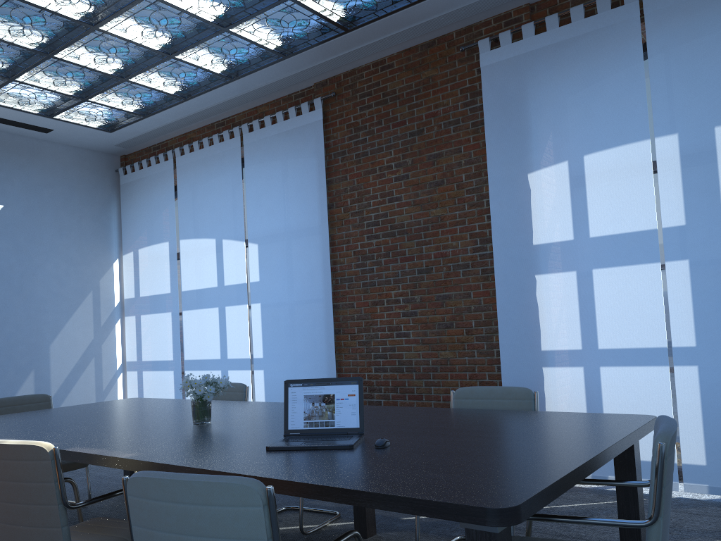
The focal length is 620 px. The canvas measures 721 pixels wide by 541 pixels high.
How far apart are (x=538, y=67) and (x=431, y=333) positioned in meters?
2.47

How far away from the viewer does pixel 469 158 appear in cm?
560

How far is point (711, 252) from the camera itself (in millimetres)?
4373

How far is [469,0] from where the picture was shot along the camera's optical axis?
5.19 metres

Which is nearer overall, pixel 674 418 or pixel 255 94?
pixel 674 418

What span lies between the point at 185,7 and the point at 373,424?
381 cm

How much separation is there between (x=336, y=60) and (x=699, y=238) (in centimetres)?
371

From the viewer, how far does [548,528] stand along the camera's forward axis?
394 cm

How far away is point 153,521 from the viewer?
6.08ft

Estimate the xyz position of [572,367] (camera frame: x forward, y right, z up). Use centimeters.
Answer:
(495, 168, -57)

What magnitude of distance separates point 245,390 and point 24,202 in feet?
15.0

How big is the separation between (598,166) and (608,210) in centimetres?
35

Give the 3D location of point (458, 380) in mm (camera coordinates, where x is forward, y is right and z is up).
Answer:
(5641, 888, -771)

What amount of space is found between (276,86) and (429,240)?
98.9 inches

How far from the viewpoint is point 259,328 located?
7086mm

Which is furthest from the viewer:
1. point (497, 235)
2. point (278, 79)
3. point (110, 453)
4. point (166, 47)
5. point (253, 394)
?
point (253, 394)

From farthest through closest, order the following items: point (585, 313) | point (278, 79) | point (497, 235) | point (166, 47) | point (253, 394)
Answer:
point (253, 394) > point (278, 79) > point (166, 47) > point (497, 235) > point (585, 313)

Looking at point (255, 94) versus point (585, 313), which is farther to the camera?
point (255, 94)

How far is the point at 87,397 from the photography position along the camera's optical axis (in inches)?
326

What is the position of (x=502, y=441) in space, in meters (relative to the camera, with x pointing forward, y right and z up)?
(2.64, 0.60, -0.62)

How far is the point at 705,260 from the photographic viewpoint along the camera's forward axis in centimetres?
440

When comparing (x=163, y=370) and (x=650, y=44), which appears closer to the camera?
(x=650, y=44)

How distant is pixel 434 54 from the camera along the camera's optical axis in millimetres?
5832
